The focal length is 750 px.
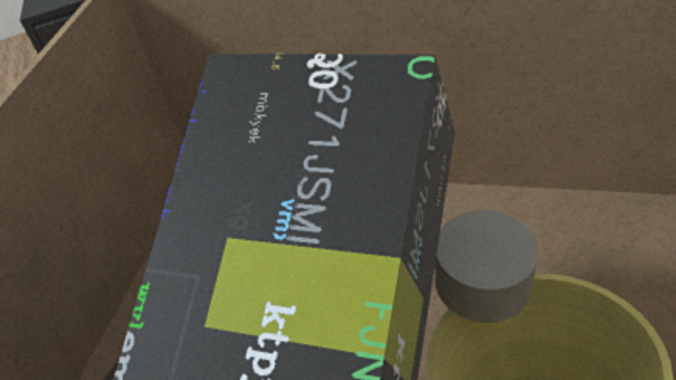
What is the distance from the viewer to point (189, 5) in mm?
456

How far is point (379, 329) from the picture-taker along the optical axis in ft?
0.830

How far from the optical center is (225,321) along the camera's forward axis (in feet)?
0.878

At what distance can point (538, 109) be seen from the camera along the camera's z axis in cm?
44.8

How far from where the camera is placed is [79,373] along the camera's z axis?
447 millimetres

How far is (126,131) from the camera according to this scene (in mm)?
478

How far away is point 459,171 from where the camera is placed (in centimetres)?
49.9
